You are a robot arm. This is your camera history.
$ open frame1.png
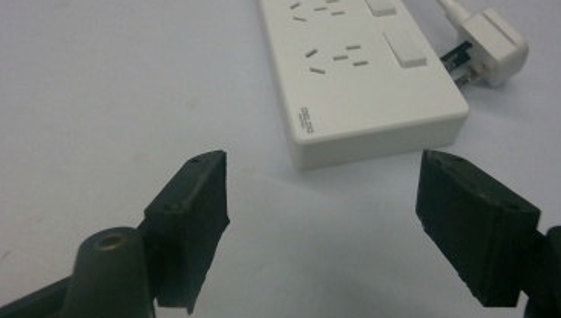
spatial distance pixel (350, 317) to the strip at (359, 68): 11.6 centimetres
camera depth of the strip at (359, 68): 16.9 centimetres
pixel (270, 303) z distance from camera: 13.5 centimetres
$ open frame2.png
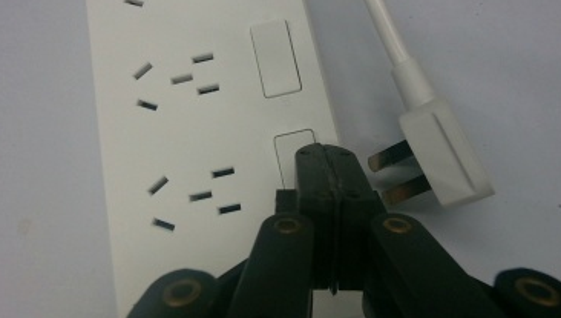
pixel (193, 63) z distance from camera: 12.5 centimetres
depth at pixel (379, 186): 13.2 centimetres
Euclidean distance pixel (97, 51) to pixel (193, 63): 4.0 centimetres
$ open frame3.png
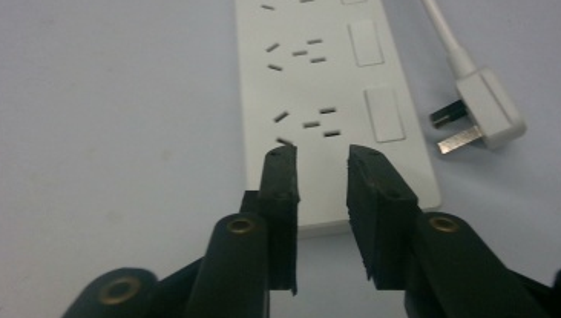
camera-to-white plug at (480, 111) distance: 14.4 centimetres
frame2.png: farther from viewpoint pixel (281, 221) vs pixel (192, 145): Pixel (192, 145)
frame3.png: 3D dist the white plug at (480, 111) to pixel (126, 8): 24.0 centimetres
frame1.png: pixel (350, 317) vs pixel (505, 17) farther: Pixel (505, 17)
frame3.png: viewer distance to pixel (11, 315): 17.0 centimetres
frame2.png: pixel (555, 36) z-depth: 13.7 centimetres
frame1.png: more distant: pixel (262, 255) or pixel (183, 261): Pixel (262, 255)
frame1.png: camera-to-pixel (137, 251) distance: 6.3 centimetres
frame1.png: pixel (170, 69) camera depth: 21.2 centimetres
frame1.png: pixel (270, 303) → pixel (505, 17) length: 24.6 centimetres
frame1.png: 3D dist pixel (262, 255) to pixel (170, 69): 13.4 centimetres
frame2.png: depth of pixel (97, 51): 13.0 centimetres
